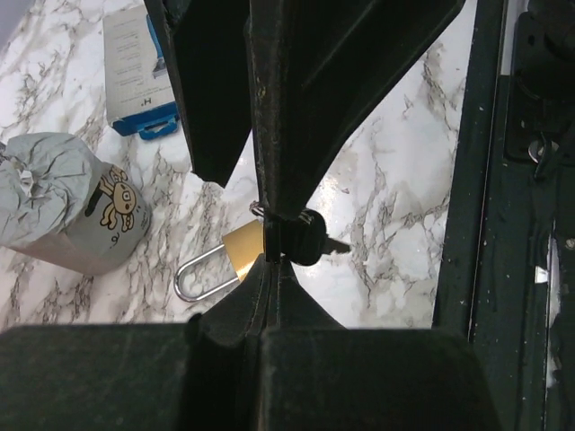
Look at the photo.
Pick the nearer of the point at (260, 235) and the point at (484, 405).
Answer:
point at (484, 405)
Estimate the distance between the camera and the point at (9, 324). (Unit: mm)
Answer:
405
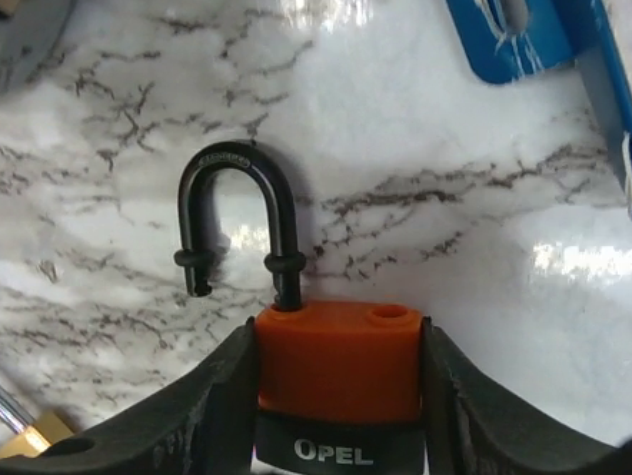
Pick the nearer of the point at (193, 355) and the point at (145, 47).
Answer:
point at (145, 47)
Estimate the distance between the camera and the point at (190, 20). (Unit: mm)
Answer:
137
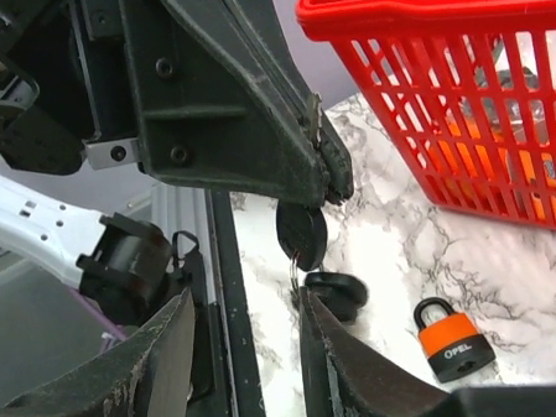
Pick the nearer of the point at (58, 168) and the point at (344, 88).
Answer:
point at (58, 168)
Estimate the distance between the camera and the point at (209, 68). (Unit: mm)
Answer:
155
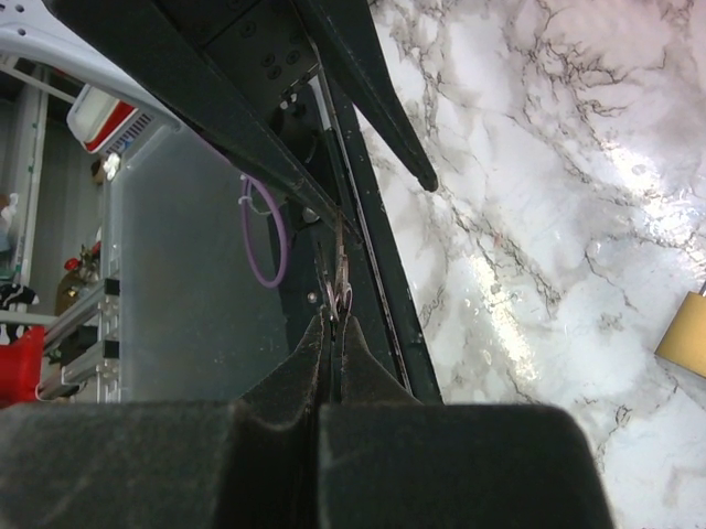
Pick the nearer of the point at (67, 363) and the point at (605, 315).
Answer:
point at (605, 315)
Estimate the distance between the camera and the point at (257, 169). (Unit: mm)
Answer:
157
